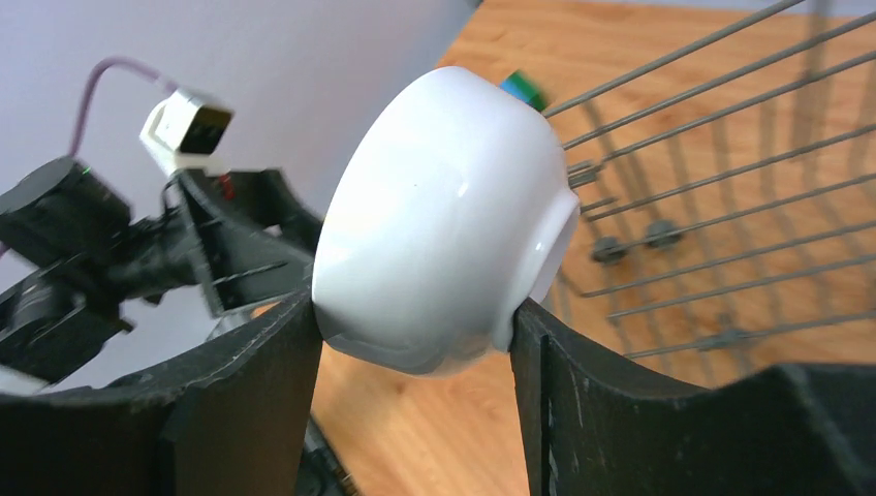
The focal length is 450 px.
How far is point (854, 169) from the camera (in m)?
0.379
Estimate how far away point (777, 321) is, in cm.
36.3
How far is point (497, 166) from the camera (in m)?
0.115
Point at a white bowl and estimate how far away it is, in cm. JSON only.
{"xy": [451, 217], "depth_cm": 11.1}
